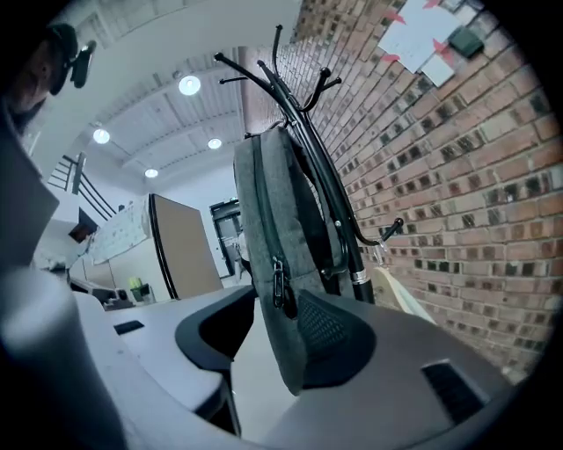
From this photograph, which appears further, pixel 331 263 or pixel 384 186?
pixel 384 186

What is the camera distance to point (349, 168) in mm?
699

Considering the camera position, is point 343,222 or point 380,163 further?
point 380,163

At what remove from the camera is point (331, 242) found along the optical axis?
0.205 metres

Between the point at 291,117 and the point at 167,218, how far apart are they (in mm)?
1372

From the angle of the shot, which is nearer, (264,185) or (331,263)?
(264,185)

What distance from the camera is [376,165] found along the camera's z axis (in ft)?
1.723

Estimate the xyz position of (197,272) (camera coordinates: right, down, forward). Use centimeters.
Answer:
(-90.9, 53.0, 126.6)

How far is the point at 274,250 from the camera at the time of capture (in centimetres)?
11.9

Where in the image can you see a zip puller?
(279, 294)

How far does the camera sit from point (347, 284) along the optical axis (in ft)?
0.681

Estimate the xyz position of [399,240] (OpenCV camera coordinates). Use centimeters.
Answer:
(57.7, 8.2, 51.7)

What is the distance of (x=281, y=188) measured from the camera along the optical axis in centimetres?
12.9

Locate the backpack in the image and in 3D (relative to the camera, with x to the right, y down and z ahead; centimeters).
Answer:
(265, 221), at (-1.5, -0.2, 12.5)

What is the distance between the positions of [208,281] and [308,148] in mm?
1717

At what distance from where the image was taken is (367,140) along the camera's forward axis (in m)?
0.515

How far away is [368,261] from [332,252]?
0.782 meters

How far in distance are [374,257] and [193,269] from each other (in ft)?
5.235

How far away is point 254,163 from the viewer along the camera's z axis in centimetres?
14.5
